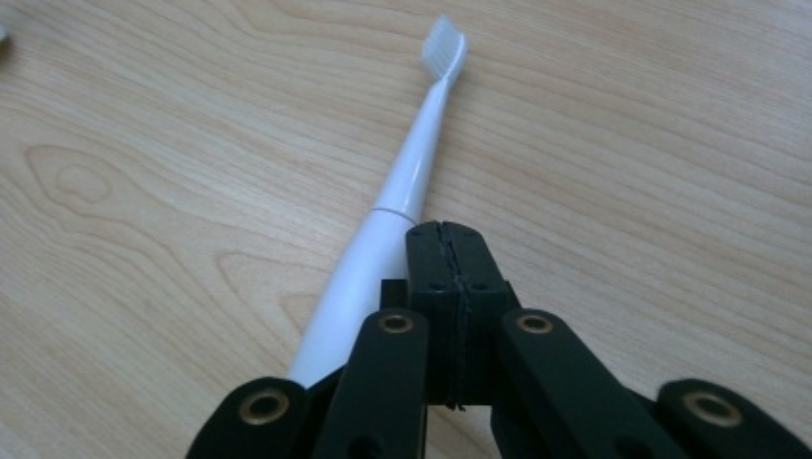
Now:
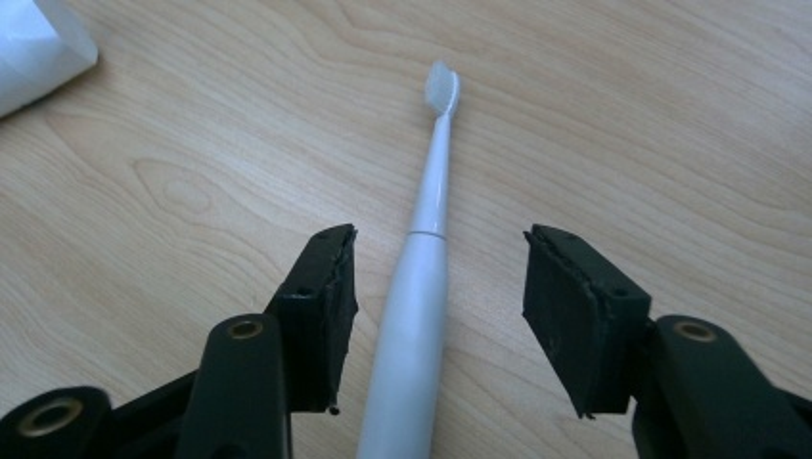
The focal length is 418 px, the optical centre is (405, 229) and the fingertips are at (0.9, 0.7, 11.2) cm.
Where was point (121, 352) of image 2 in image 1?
out of view
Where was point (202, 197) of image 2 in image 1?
[100, 185]
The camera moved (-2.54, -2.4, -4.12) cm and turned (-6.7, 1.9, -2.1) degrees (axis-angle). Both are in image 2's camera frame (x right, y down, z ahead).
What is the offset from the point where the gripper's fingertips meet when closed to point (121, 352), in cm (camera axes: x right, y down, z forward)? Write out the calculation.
Same point in image 1: out of view, so can't triangulate
Depth by eye ≈ 16.8 cm
Right of the camera = (x - centre x) * depth / focal length = (121 - 405) * 16.8 / 418 = -11.4 cm
Down from the camera = (y - centre y) * depth / focal length = (352 - 229) * 16.8 / 418 = 4.9 cm
Offset = (right, down, depth) - fingertips = (-11.4, 4.9, 16.8) - (0.9, 0.7, 11.2) = (-12.3, 4.2, 5.6) cm
Between the fingers? no
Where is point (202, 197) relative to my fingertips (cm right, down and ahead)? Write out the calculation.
Same point in image 1: (100, 185)
Lens distortion: small
With the camera's turn undone = (100, 185) rotated by (6.7, -1.9, 2.1) degrees = (74, 121)
Shift in x = 74 - 202 = -128 px
Pixels from centre = 74 - 405 = -331 px
Depth = (focal length * move right - pixels from centre * move ahead) / shift = (418 * (-2.54) - (-331) * (-4.12)) / (-128) = (-1061.72 - 1363.72) / (-128) = -2425.44 / (-128) = 18.9 cm
Right of the camera = (x - centre x) * depth / focal length = (202 - 405) * 18.9 / 418 = -9.2 cm
Down from the camera = (y - centre y) * depth / focal length = (197 - 229) * 18.9 / 418 = -1.4 cm
Offset = (right, down, depth) - fingertips = (-9.2, -1.4, 18.9) - (0.9, 0.7, 11.2) = (-10.1, -2.1, 7.7) cm
Between the fingers? no
